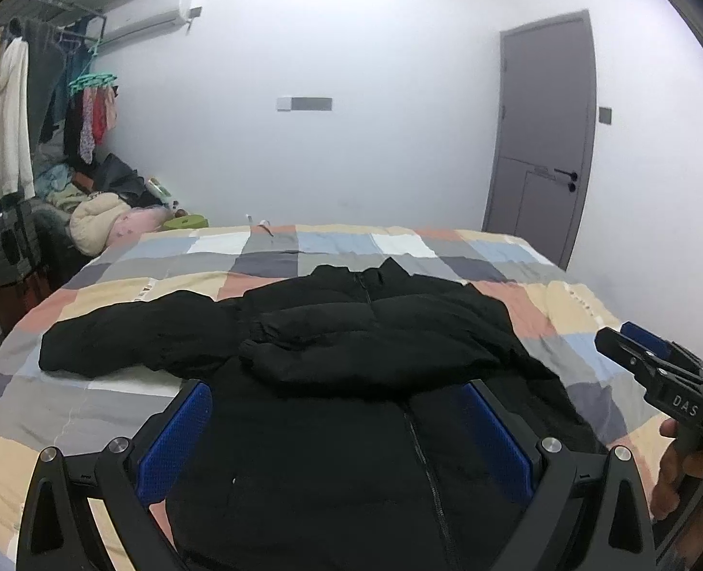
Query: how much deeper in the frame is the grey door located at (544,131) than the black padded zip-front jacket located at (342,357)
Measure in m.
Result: The grey door located at (544,131) is farther by 0.98m.
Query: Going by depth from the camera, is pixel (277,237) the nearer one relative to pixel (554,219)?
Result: Yes.
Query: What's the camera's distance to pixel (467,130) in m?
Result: Looks like 1.80m.
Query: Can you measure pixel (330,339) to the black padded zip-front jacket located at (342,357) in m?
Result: I'd say 0.04m.
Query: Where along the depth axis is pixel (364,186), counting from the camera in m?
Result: Close to 1.93m.
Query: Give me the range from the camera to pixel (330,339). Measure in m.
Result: It's 0.40m away.
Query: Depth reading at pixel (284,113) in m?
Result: Looks like 1.62m.
